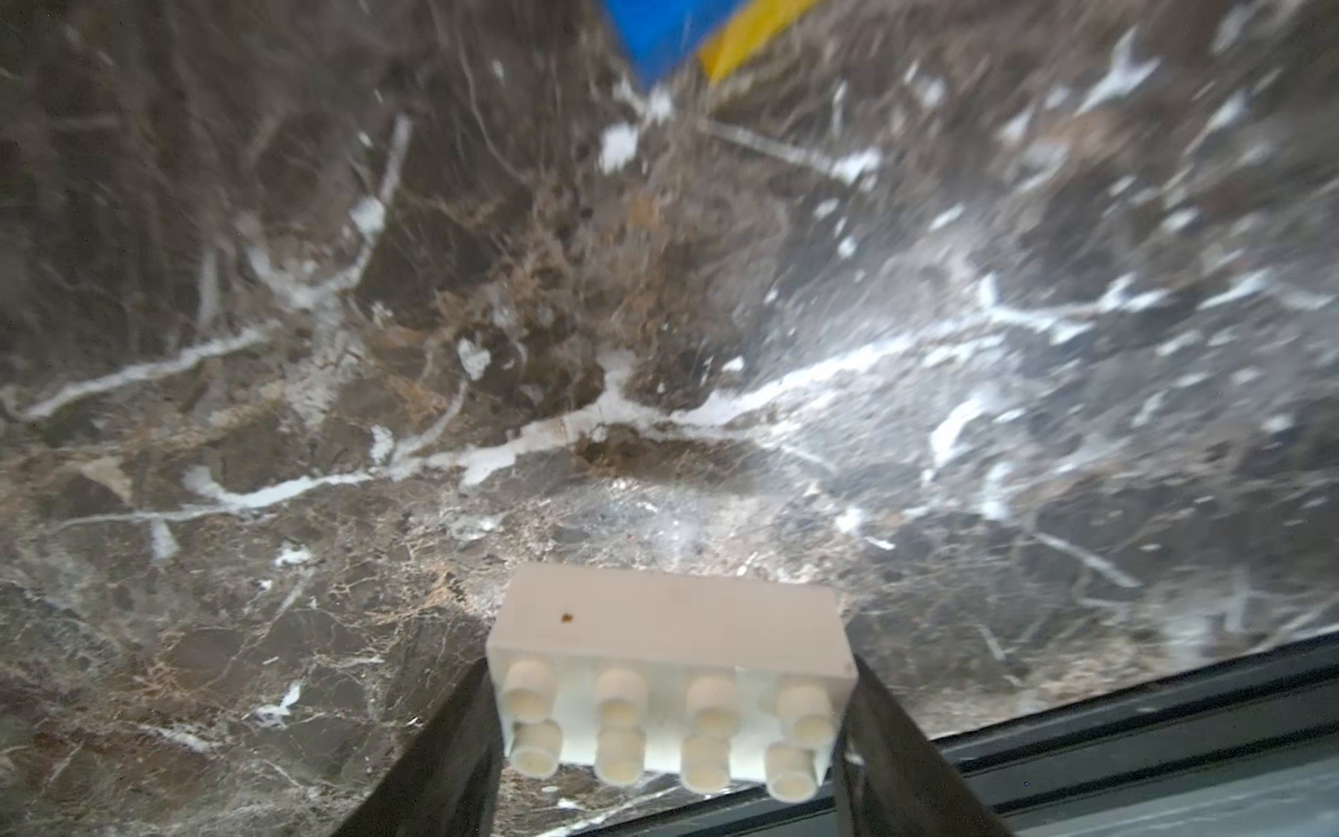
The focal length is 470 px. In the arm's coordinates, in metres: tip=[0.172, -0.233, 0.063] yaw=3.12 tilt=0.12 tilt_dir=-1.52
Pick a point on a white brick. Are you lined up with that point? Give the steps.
White brick: at (667, 634)
Spot straight below the gripper: (664, 684)
Gap right in the picture ~ 0.001 m
Gap up in the picture ~ 0.018 m
Picture right, in the arm's axes = (cos(yaw), sin(yaw)) = (cos(3.12), sin(3.12)) = (-1.000, 0.022)
Picture up, in the arm's axes = (-sin(yaw), cos(yaw)) = (-0.022, -1.000)
Move = gap right * picture right + gap up * picture up = 0.001 * (-1.000, 0.022) + 0.018 * (-0.022, -1.000) = (-0.001, -0.018) m
New position = tip + move = (0.172, -0.233) + (-0.001, -0.018) = (0.171, -0.251) m
Distance to move = sqrt((-0.001)**2 + (-0.018)**2) = 0.018 m
Lined up (within 0.02 m)? 0.018 < 0.02, so yes
